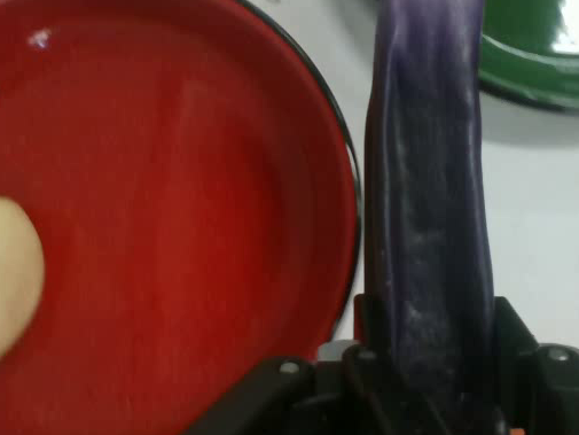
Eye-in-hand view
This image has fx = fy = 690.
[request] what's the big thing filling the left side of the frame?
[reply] a plate with a dark rim
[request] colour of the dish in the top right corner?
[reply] dark green
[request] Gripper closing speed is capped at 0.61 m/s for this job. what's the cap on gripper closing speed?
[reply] 0.61 m/s
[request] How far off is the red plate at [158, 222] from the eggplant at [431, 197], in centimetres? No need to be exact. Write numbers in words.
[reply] Nineteen centimetres.
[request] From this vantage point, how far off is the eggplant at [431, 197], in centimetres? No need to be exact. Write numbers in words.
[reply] Seventeen centimetres.
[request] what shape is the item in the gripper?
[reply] It's long and narrow, like a thick strip.
